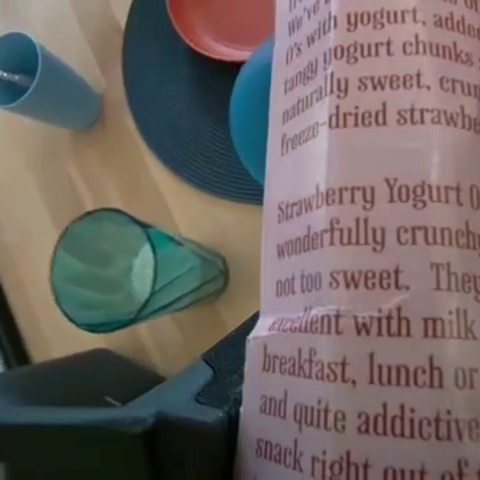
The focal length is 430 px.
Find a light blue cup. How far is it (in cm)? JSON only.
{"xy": [62, 102], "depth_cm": 44.7}
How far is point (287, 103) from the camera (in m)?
0.07
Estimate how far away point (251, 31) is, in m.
0.46
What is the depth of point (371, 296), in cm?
5.6
